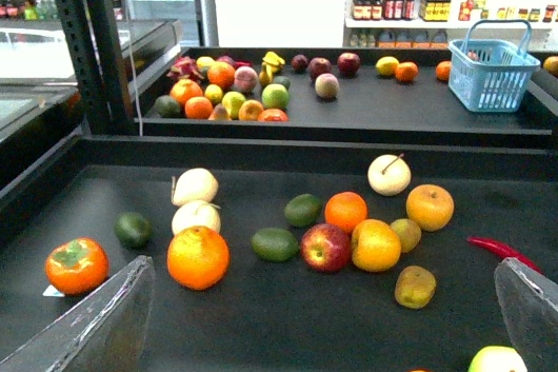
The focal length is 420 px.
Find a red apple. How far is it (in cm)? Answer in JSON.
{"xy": [324, 247], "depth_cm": 66.9}
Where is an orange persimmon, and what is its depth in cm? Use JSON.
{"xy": [78, 262], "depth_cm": 63.1}
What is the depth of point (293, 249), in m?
0.71
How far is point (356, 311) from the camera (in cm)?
62.6
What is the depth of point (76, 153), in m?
0.98
